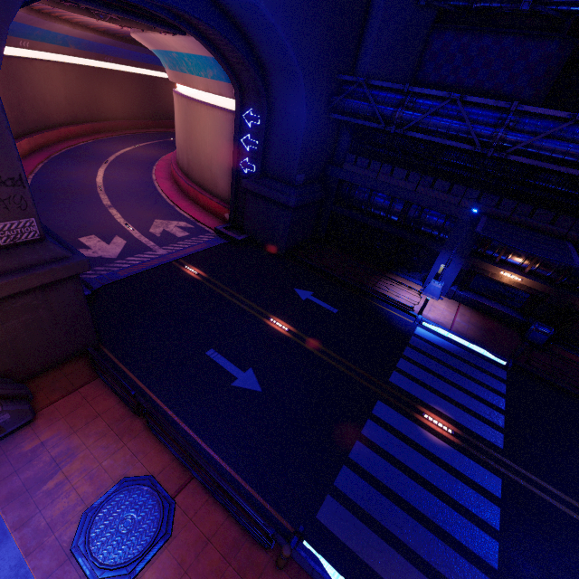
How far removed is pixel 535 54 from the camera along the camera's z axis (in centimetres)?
1522

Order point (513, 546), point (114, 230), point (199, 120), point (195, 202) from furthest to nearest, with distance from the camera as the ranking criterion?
point (195, 202) > point (199, 120) > point (114, 230) > point (513, 546)

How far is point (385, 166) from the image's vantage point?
18.3 m

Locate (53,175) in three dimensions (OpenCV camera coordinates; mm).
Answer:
(-20784, -10093, 25531)

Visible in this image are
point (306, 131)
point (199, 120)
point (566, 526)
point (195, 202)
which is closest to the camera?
point (566, 526)

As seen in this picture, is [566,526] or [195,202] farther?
[195,202]

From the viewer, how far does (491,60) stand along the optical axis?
53.1 ft

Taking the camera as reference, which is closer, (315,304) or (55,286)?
(55,286)

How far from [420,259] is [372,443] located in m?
13.5

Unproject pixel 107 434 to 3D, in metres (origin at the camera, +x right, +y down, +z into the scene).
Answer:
(-5.49, 4.37, 8.72)

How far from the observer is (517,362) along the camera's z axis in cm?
1491

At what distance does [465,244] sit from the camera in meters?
17.3

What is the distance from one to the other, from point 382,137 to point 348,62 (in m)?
4.68

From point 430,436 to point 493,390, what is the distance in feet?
16.0

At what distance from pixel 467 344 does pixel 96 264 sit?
67.6 feet

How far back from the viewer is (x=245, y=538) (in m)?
7.29

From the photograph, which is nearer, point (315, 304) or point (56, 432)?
point (56, 432)

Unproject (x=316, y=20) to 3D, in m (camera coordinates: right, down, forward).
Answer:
(1.25, -12.58, 13.53)

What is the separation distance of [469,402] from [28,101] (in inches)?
1781

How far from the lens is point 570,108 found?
20.3m

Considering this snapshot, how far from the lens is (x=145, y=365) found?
36.6 ft

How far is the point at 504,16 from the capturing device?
51.8ft

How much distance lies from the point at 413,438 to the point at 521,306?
1262cm
